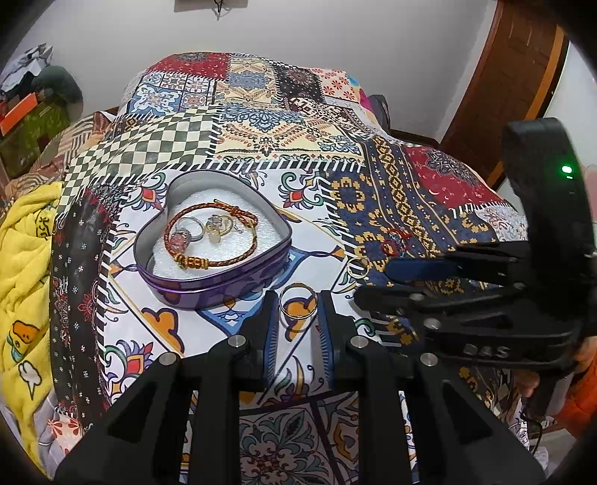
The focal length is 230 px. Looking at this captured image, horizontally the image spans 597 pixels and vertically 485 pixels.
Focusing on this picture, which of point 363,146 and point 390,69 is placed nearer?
point 363,146

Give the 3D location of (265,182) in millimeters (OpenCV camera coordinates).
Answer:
(-34, -57, 218)

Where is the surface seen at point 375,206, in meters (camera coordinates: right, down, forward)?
(0.085, -0.038, 0.243)

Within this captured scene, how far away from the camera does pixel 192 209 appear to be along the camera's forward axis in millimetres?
147

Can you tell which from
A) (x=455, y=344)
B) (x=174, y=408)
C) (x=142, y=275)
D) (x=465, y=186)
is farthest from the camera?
(x=465, y=186)

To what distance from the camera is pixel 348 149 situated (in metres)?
0.249

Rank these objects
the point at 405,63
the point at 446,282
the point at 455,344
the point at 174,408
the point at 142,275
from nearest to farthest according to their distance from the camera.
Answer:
the point at 174,408
the point at 455,344
the point at 142,275
the point at 446,282
the point at 405,63

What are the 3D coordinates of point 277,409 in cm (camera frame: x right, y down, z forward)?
(-1.2, 9.1, 9.8)

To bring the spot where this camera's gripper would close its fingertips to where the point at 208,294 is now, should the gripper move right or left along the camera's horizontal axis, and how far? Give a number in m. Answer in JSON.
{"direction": "left", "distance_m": 0.054}

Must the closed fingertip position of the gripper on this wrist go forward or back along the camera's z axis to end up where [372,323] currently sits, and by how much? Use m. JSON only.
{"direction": "forward", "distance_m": 0.021}

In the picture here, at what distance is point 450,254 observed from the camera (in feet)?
0.485

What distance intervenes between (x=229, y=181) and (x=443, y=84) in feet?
7.130

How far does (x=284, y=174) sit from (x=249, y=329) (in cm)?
16.9

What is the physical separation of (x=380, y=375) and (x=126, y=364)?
14.2cm

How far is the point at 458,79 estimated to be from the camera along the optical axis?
1.275 m

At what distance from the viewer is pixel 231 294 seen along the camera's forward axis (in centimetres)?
13.9

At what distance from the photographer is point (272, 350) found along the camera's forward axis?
84 mm

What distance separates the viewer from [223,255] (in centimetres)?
13.4

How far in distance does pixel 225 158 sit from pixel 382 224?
17.3 cm

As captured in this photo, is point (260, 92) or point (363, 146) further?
point (260, 92)

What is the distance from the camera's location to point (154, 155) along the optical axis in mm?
198

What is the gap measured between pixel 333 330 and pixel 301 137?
220 mm

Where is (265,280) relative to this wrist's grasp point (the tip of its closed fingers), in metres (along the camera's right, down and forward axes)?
(-0.023, -0.007, 0.023)

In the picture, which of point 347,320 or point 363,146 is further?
point 363,146

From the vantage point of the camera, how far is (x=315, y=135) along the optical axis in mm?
261

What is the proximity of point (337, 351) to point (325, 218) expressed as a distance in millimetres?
150

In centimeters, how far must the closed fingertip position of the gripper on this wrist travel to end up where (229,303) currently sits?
4.5
